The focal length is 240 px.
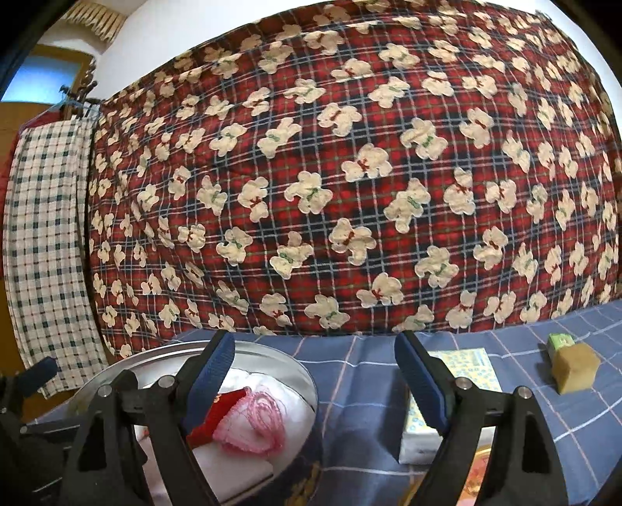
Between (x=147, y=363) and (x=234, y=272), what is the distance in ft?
0.762

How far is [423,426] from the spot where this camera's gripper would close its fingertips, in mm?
117

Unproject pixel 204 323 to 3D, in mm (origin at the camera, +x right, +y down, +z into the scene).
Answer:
(-259, 130, 515)

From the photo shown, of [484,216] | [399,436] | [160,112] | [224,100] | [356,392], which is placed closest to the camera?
[399,436]

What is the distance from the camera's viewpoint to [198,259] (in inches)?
17.43

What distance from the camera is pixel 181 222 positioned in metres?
0.434

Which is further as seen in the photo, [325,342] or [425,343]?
[325,342]

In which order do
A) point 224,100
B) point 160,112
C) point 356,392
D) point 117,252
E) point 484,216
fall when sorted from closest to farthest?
point 356,392 < point 484,216 < point 224,100 < point 160,112 < point 117,252

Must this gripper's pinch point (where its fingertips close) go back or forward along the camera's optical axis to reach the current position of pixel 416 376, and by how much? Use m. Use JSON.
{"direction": "back", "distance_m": 0.046}

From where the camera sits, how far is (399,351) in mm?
103

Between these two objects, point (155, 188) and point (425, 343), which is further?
point (155, 188)

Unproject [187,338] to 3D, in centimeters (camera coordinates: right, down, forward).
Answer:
(-27.3, 15.2, 44.9)

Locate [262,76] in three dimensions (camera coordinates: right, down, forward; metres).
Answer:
(-0.104, -0.388, 0.362)

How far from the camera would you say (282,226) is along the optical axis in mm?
387

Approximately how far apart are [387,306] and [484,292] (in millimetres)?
186

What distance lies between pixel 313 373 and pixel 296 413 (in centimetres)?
15.8

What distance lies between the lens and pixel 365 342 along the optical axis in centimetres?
38.8

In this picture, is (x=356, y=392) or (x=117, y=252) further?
(x=117, y=252)

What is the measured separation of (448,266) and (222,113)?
0.520 metres

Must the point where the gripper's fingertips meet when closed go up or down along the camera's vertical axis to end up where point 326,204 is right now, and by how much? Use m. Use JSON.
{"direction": "up", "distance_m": 0.134}

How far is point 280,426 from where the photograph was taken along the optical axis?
0.147m

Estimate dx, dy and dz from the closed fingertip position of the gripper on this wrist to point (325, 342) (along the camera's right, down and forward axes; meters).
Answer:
(0.019, 0.091, 0.270)

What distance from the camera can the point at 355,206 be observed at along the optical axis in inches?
13.94

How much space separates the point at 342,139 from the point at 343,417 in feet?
1.250

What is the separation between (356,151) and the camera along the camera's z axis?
0.338 metres

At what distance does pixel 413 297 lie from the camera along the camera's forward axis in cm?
37.2

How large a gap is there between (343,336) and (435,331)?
171mm
